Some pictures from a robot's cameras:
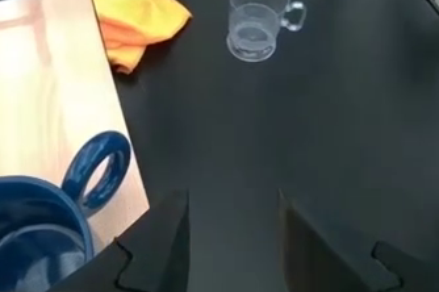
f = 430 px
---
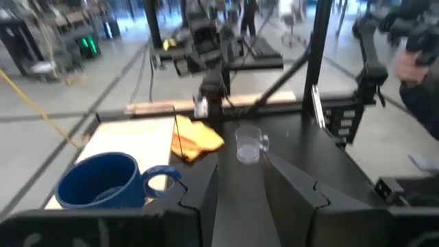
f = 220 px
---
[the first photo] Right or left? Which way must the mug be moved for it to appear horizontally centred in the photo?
right
